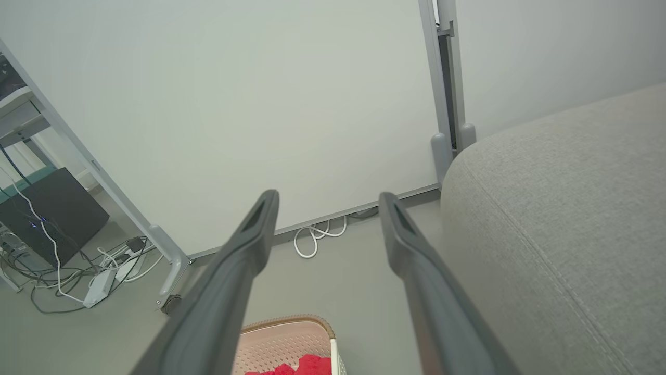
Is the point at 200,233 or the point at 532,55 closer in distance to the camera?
the point at 532,55

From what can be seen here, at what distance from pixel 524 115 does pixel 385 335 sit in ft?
2.139

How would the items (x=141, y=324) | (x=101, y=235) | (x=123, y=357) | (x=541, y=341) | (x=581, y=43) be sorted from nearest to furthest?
(x=541, y=341), (x=581, y=43), (x=123, y=357), (x=141, y=324), (x=101, y=235)

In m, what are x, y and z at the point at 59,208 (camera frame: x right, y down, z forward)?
(-1.672, 0.138, 1.479)

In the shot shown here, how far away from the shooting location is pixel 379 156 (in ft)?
2.351

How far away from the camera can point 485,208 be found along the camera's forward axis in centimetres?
31.4

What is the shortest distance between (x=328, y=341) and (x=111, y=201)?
7.709ft

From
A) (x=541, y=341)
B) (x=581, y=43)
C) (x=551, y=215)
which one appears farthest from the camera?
(x=581, y=43)

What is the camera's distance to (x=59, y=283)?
1.218 metres

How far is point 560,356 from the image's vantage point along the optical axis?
18.8cm

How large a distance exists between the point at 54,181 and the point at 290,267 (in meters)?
1.757

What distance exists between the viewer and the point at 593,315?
0.573ft

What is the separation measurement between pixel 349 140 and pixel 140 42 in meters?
0.541

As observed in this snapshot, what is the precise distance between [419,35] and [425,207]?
493 millimetres

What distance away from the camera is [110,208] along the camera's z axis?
6.337 ft

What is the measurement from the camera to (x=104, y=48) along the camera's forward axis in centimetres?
56.0

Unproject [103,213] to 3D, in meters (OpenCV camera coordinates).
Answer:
(-1.685, 0.208, 1.817)

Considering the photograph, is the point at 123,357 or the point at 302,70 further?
the point at 123,357

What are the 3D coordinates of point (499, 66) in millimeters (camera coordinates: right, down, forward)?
(401, -284, 590)

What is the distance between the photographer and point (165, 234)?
0.854m

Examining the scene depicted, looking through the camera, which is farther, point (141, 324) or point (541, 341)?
point (141, 324)

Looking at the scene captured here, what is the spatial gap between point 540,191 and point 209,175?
2.459 ft

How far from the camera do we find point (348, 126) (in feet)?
2.192
